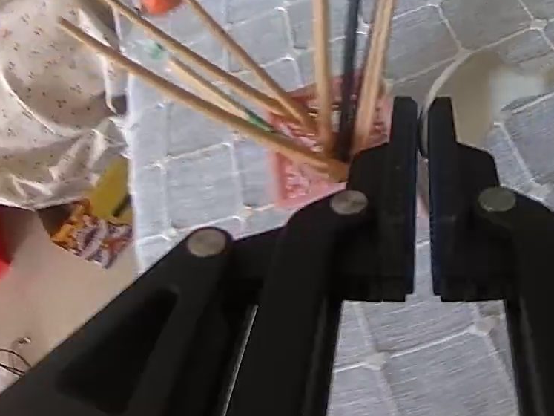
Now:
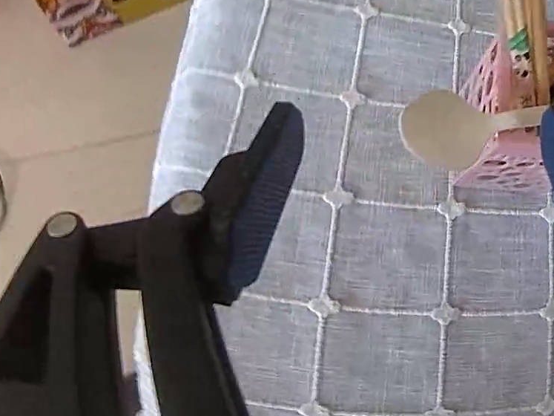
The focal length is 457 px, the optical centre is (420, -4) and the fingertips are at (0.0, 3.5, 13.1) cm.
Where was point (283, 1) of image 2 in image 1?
[173, 162]
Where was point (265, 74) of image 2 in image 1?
[180, 223]
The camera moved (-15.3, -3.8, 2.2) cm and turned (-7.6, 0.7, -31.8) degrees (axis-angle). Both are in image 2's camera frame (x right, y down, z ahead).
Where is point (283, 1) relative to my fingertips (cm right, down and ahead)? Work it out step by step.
In image 1: (173, 162)
Lens distortion: too large to triangulate
Depth ≈ 32.6 cm
Right of the camera ≈ -10.1 cm
Down from the camera ≈ 0.4 cm
Offset = (right, down, depth) - fingertips = (-10.1, 0.4, 32.6) - (0.0, 3.5, 13.1) = (-10.1, -3.1, 19.5) cm
Would the fingertips close on that exact spot? no
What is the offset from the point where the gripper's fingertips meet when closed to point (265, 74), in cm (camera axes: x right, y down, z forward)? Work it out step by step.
In image 1: (180, 223)
Lens distortion: too large to triangulate
Depth ≈ 29.2 cm
Right of the camera ≈ -10.4 cm
Down from the camera ≈ 5.3 cm
Offset = (right, down, depth) - fingertips = (-10.4, 5.3, 29.2) - (0.0, 3.5, 13.1) = (-10.4, 1.8, 16.1) cm
Would the fingertips close on that exact spot? no
